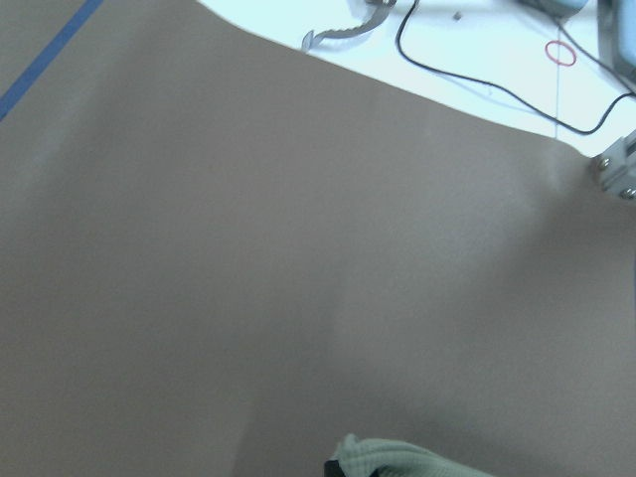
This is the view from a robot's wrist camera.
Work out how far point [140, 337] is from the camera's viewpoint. Point [140, 337] has a depth from the camera of 21.7cm.
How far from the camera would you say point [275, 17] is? The range from the camera to point [275, 17] is 49.8cm.
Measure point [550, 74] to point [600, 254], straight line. Measured point to point, point [550, 74] and point [600, 254] are 34.2cm apart.
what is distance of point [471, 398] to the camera In this image, the depth of point [471, 398] is roughly 23.6cm.
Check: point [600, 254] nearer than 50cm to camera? yep
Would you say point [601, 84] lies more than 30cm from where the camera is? yep
